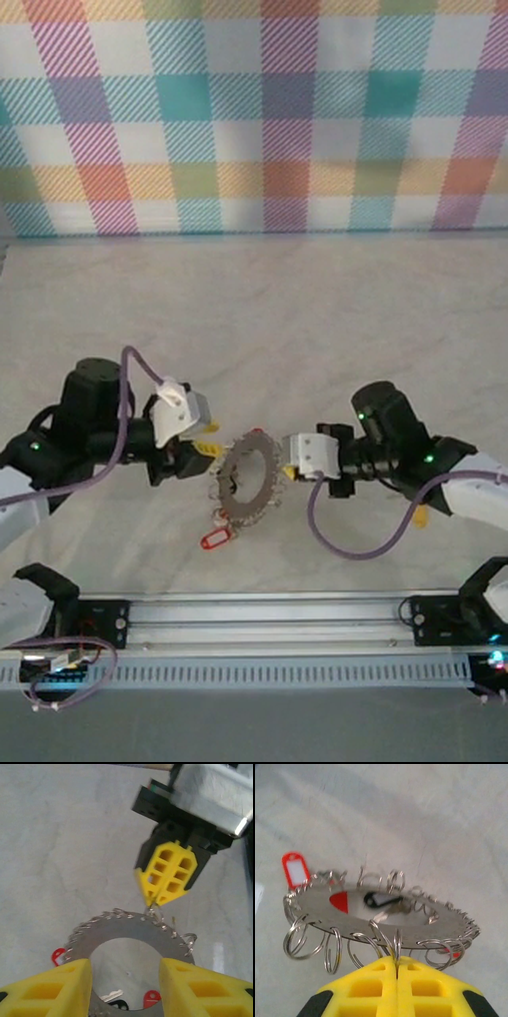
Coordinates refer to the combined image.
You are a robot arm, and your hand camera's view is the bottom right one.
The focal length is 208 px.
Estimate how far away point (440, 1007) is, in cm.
5.8
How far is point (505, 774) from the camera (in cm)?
48.9
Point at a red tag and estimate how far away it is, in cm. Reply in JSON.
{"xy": [293, 871], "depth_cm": 20.9}
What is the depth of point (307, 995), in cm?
16.9
